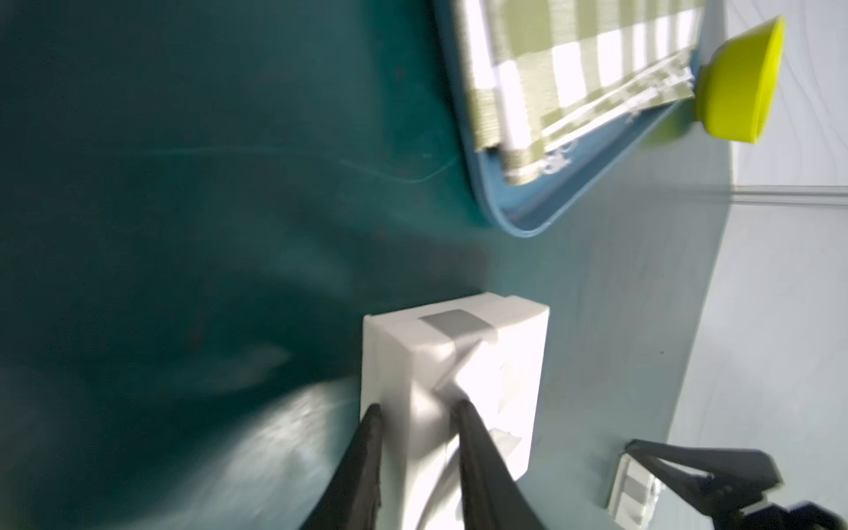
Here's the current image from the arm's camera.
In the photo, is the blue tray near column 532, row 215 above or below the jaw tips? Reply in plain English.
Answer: In the photo, the blue tray near column 532, row 215 is above the jaw tips.
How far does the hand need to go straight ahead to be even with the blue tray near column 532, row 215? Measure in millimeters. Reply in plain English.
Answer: Moving straight along its axis, the tool tip reaches the level of the blue tray near column 532, row 215 after 79 millimeters.
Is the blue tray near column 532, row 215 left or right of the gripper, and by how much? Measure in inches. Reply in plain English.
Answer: With respect to the gripper tips, the lateral displacement of the blue tray near column 532, row 215 is 2.2 inches to the right.
